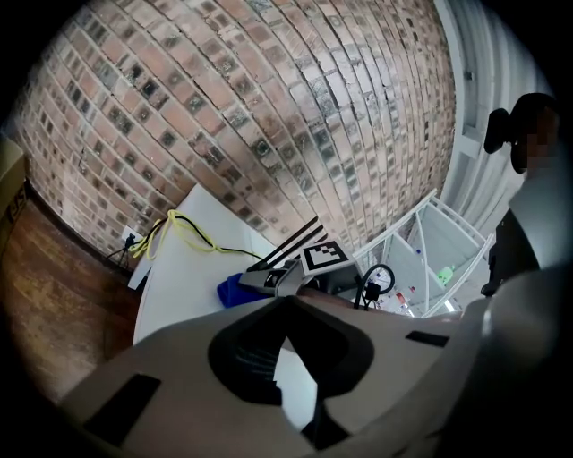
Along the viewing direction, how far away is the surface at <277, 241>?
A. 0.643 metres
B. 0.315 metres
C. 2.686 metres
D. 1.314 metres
A

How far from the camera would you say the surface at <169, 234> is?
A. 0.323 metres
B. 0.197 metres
B

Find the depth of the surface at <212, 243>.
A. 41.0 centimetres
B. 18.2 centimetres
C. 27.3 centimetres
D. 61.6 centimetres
C

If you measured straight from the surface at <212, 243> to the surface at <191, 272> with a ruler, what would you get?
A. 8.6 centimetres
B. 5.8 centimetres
A

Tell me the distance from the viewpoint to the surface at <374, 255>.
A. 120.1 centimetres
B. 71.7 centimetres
A

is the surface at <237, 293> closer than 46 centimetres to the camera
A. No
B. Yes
B

